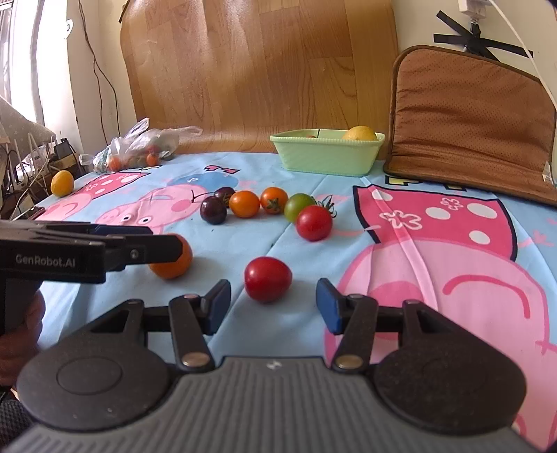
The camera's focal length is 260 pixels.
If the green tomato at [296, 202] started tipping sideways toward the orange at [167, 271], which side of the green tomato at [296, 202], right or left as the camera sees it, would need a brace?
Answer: left
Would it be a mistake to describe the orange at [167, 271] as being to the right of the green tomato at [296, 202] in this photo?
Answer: yes
